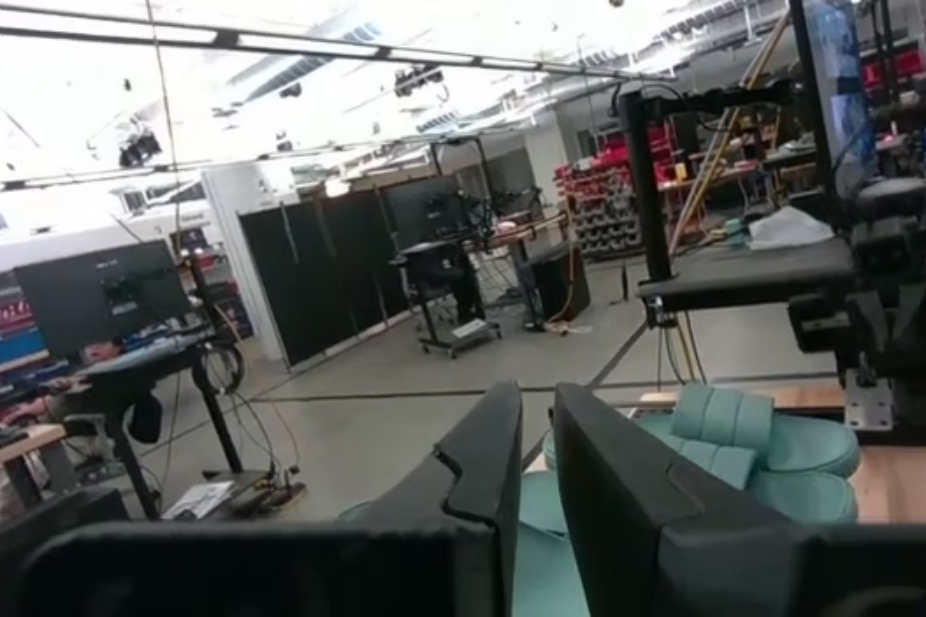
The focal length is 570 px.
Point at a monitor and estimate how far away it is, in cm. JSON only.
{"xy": [106, 292], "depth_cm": 272.8}
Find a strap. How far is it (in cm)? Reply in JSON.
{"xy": [738, 426], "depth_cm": 45.4}
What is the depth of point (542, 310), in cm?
470.9
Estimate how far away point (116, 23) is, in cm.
246.8
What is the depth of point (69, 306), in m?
2.60
